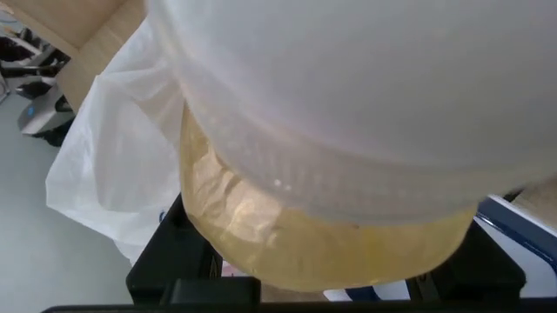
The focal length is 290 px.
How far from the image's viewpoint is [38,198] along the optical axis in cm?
154.8

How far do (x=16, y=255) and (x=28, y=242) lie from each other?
8.4 centimetres

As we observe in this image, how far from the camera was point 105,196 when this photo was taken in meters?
0.23

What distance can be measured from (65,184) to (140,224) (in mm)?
87

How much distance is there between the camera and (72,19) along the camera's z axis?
50.8 centimetres

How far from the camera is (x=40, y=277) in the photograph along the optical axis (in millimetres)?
1345

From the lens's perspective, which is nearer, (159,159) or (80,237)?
(159,159)

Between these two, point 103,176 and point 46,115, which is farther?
point 46,115

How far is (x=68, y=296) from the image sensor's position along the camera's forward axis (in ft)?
4.13

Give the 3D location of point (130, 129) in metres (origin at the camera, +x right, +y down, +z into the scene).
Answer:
(-0.124, -0.021, 0.240)

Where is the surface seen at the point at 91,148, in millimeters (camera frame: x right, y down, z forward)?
(-148, -5, 225)

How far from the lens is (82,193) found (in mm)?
222

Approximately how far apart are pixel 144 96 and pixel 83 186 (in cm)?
8.6

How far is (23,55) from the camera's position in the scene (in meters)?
1.56

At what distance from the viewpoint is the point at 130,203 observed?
23.9 centimetres

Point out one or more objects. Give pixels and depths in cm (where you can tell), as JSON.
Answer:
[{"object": "bottle", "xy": [330, 174]}, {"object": "bag", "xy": [113, 156], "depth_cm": 23.3}]

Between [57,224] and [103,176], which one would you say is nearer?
[103,176]

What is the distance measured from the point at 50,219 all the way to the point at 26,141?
64.6cm
